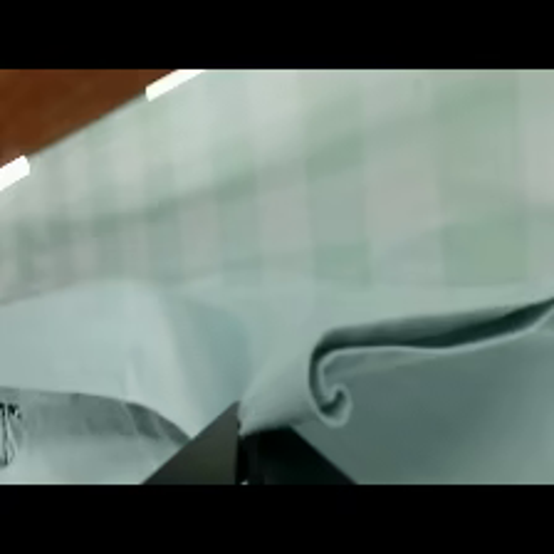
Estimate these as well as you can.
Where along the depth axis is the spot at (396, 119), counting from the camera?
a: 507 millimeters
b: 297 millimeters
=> b
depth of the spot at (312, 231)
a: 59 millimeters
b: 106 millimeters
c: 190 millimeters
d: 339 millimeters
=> d
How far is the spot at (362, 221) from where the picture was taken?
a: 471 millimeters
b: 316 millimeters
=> b
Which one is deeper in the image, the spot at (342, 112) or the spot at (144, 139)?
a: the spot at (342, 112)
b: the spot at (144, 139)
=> b
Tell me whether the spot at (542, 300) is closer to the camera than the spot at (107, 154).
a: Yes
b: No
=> a
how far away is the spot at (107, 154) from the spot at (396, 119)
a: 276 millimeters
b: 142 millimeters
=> a
